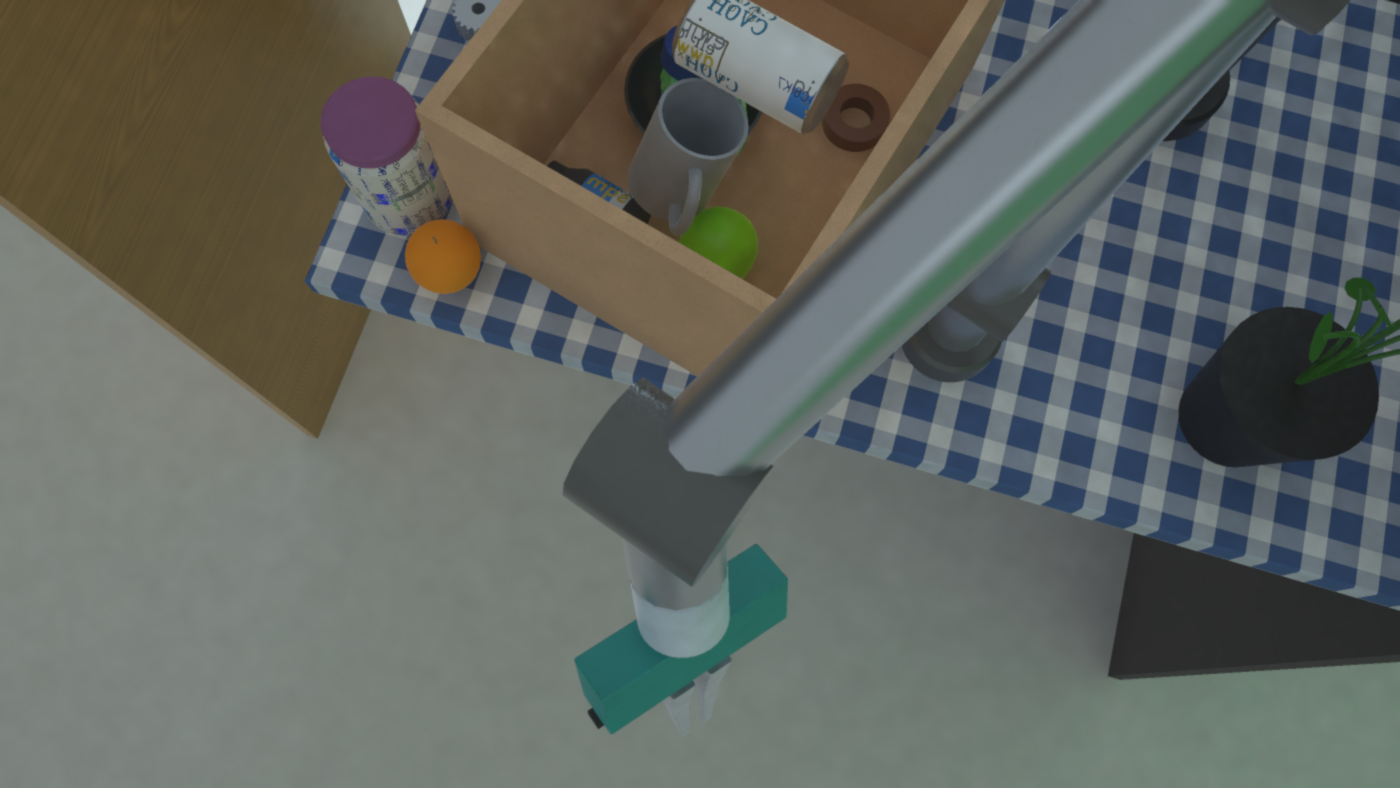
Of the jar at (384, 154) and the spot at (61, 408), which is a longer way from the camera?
the spot at (61, 408)
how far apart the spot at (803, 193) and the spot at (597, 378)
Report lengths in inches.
35.4in
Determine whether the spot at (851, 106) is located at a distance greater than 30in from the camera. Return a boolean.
true
